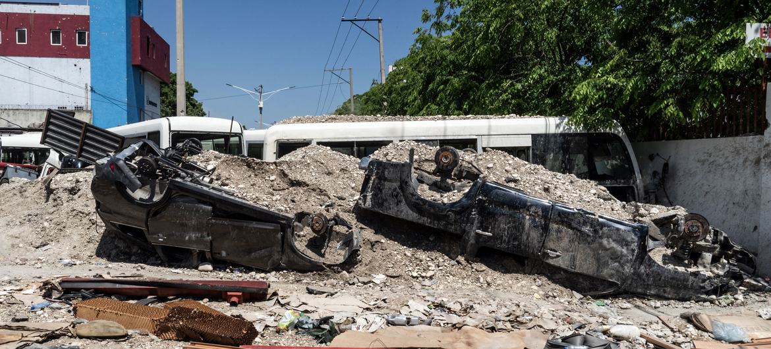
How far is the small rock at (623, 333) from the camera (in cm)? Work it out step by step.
Opposite edges: (607, 331), (640, 333)
Physical span ≈ 29.8 cm
Span in pixels = √((640 − 607)² + (333 − 331)²) = 33 px
Focal length ≈ 530 px
Distance = focal length × physical span ÷ span in pixels = 530 × 29.8 ÷ 33 = 478.6 cm
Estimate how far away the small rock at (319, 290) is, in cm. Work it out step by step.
Opposite edges: (305, 289), (337, 291)
Physical span ≈ 32.8 cm
Span in pixels = √((337 − 305)² + (291 − 289)²) = 32 px
Distance = focal length × physical span ÷ span in pixels = 530 × 32.8 ÷ 32 = 543.2 cm
